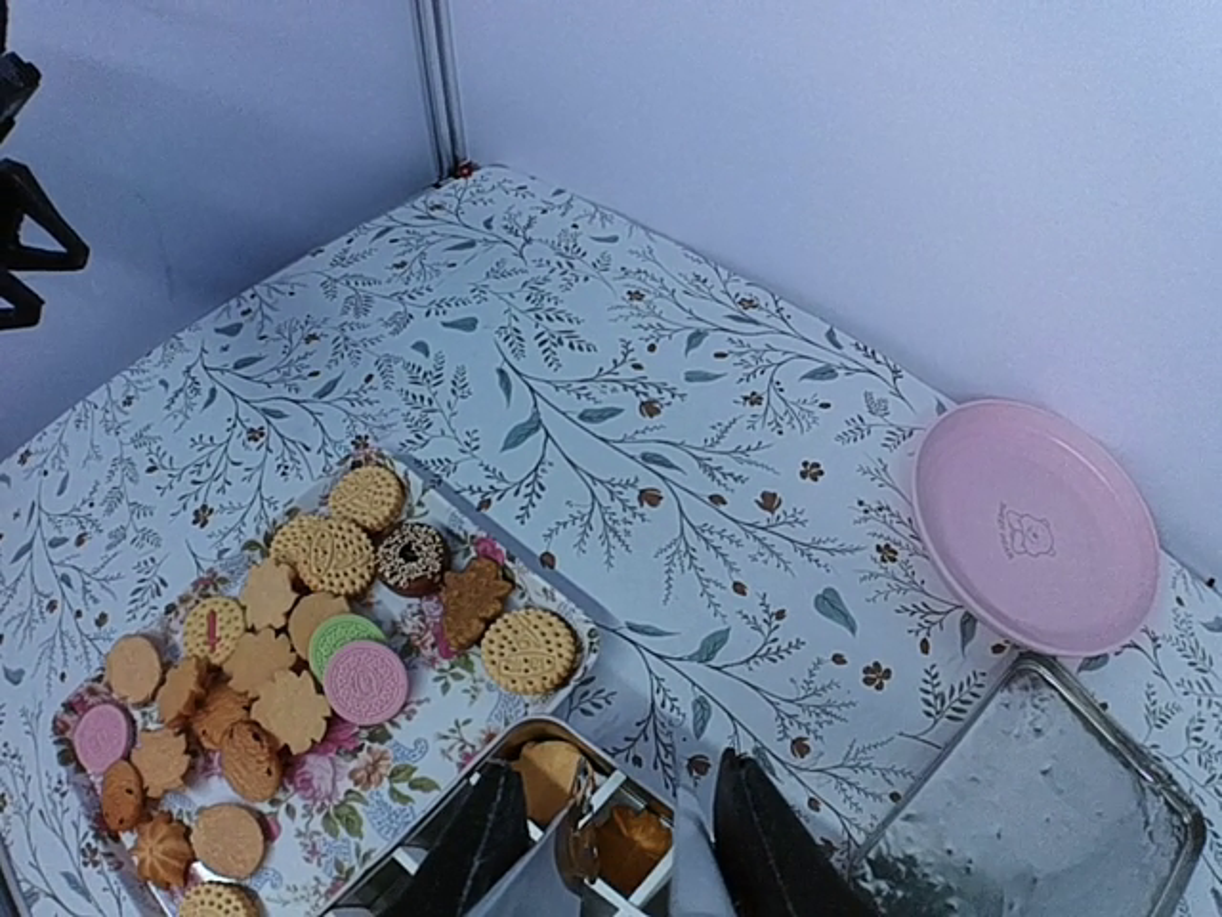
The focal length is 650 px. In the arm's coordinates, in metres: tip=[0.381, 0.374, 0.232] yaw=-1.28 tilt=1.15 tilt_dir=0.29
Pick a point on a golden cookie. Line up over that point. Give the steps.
Golden cookie: pixel (134, 660)
Where the gripper would land: (621, 868)
Error right in the picture ≈ -0.281 m
Error up in the picture ≈ 0.085 m
Picture right, in the arm's axes = (cos(yaw), sin(yaw)) = (cos(-1.28), sin(-1.28)) = (0.287, -0.958)
Picture up, in the arm's axes = (-sin(yaw), cos(yaw)) = (0.958, 0.287)
Move = error right × picture right + error up × picture up = -0.281 × (0.287, -0.958) + 0.085 × (0.958, 0.287) = (0.001, 0.294) m
Target = tip + move = (0.381, 0.374) + (0.001, 0.294) = (0.382, 0.668) m
Length of the move = √(0.001² + 0.294²) = 0.294 m
Lined up before the move (within 0.02 m)? 0.294 ≥ 0.02, so no
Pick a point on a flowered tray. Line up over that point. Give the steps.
Flowered tray: pixel (354, 793)
Where the gripper would land: (621, 868)
Error right in the picture ≈ -0.132 m
Error up in the picture ≈ 0.033 m
Picture right, in the arm's axes = (cos(yaw), sin(yaw)) = (cos(-1.28), sin(-1.28)) = (0.287, -0.958)
Picture up, in the arm's axes = (-sin(yaw), cos(yaw)) = (0.958, 0.287)
Move = error right × picture right + error up × picture up = -0.132 × (0.287, -0.958) + 0.033 × (0.958, 0.287) = (-0.006, 0.136) m
Target = tip + move = (0.381, 0.374) + (-0.006, 0.136) = (0.375, 0.510) m
Length of the move = √((-0.006)² + 0.136²) = 0.136 m
Lined up before the move (within 0.02 m)? 0.136 ≥ 0.02, so no
